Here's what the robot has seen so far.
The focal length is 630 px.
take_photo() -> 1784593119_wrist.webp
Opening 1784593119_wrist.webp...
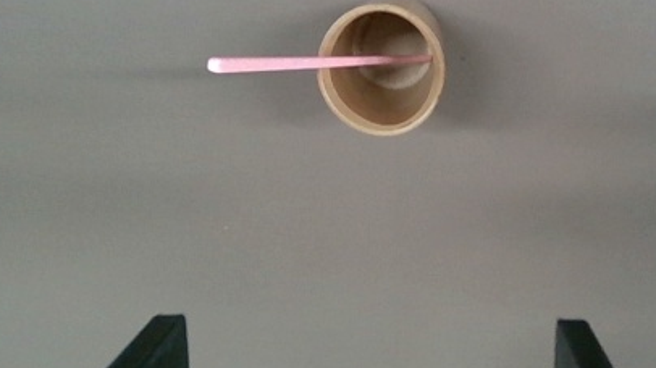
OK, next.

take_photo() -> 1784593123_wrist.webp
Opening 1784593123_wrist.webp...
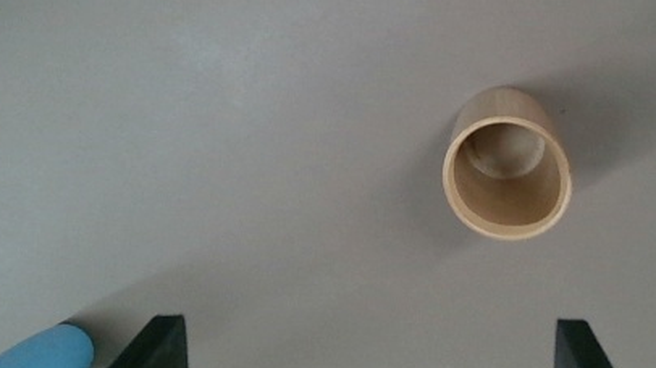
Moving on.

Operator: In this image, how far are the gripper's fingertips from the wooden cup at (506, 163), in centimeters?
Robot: ~36cm
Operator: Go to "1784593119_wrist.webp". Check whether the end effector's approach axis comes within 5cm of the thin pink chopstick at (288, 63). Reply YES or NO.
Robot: NO
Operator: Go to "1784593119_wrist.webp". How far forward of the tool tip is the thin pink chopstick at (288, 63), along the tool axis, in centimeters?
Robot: ~21cm
